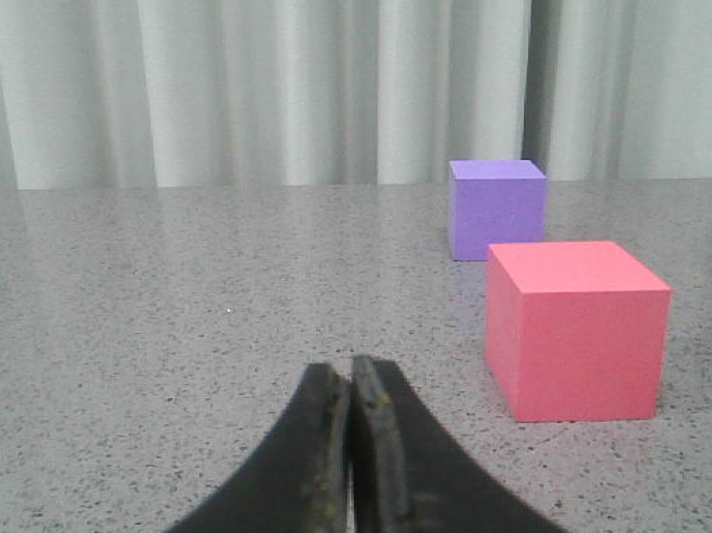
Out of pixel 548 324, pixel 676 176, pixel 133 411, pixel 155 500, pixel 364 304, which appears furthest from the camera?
pixel 676 176

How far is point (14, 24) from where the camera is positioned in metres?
0.64

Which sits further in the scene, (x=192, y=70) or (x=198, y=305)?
(x=192, y=70)

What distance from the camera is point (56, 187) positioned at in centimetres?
70.4

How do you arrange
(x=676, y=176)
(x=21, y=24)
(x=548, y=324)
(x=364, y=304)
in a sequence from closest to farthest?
(x=548, y=324) < (x=364, y=304) < (x=21, y=24) < (x=676, y=176)

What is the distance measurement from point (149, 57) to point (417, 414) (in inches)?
25.02

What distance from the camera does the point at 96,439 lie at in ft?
0.94

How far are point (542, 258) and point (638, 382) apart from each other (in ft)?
0.21

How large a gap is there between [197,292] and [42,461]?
170mm

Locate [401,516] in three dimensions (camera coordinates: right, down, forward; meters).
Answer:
(0.005, 0.027, 0.075)

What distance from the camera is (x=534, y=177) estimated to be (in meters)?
0.46

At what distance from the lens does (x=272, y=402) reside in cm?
30.9

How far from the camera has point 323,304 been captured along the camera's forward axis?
0.41m

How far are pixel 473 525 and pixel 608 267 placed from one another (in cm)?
24.5

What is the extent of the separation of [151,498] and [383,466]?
0.624 ft

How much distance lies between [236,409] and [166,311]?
0.408ft

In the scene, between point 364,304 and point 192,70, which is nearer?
point 364,304

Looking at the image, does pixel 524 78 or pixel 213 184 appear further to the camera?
pixel 213 184

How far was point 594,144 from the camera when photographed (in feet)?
2.31

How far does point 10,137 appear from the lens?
67.3 centimetres

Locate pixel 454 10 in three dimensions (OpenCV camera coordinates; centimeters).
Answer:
(9.7, -25.1, 66.7)

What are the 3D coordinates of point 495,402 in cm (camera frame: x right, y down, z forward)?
(6.2, 6.0, 30.6)

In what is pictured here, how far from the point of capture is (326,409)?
10.1cm
